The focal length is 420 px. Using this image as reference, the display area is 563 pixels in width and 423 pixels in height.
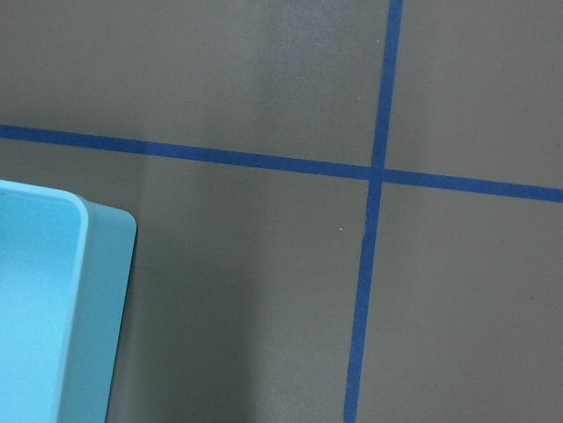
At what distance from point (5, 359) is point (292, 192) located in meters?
0.253

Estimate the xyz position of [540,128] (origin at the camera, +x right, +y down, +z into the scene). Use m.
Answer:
(0.198, -0.063, 0.323)

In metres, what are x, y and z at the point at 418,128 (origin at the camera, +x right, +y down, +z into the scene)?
(0.105, -0.064, 0.323)

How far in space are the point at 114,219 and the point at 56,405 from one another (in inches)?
4.23

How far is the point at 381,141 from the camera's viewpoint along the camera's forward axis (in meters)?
0.323

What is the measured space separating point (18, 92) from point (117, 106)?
0.078 m

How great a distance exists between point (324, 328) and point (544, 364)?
6.67 inches

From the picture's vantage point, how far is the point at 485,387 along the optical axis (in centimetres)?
32.1

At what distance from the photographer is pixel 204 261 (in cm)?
32.3

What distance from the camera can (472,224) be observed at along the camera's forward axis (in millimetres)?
322

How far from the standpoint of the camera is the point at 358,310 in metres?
0.322

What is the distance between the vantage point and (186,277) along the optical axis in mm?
323

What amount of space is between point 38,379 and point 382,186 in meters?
0.298

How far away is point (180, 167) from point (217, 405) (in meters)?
0.183

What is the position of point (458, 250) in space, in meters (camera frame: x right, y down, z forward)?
(0.135, 0.030, 0.322)

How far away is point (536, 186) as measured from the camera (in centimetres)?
32.2

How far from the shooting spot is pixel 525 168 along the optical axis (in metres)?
0.322

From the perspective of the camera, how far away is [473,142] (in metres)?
0.323
